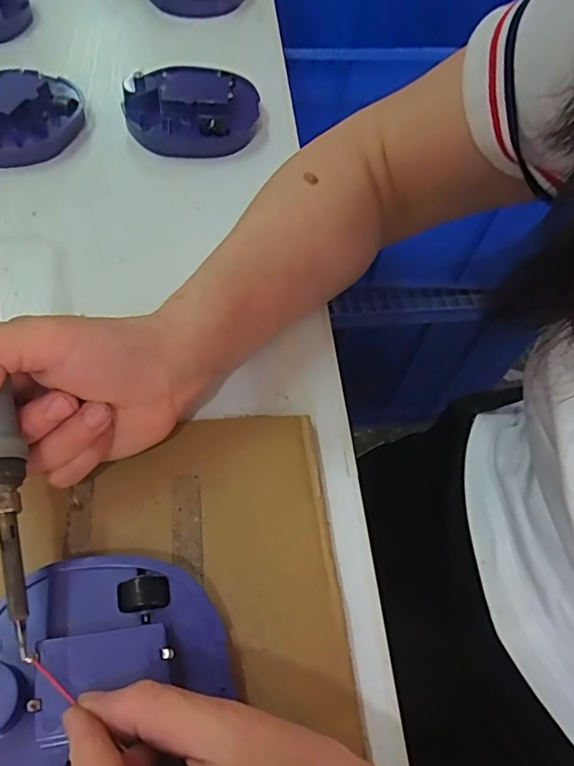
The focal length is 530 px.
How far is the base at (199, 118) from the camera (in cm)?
43.6
